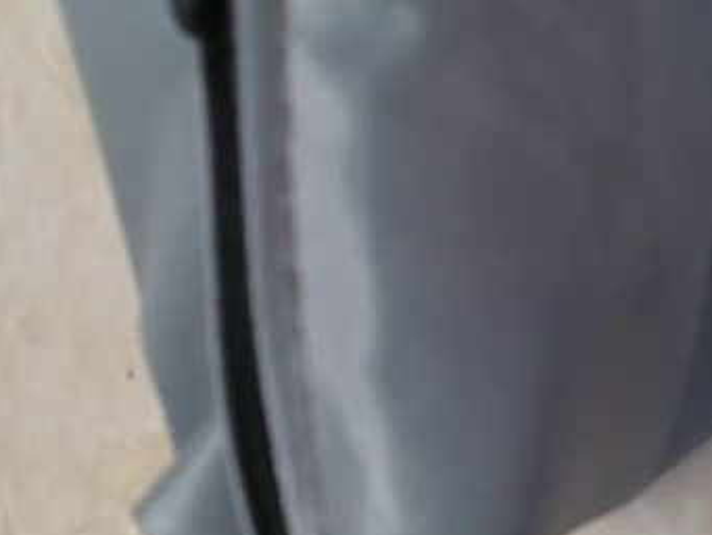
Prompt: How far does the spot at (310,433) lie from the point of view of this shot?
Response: 8.2 centimeters

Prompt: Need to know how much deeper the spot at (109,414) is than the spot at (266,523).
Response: 14.7 centimeters

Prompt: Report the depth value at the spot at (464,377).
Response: 8.0 centimeters

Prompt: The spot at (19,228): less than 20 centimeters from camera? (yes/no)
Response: no

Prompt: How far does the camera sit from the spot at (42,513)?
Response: 24.3 centimeters

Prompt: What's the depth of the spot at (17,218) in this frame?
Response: 25.2 centimeters

